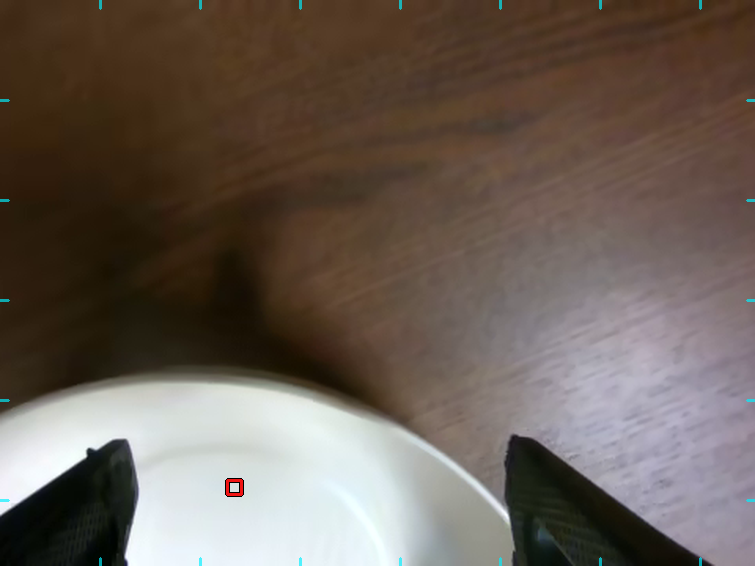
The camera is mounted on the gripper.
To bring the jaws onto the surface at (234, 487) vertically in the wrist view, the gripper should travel 6.5 cm down.
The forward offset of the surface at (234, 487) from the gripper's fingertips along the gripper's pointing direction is 5.7 cm.
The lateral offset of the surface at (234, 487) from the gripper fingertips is 2.5 cm left.
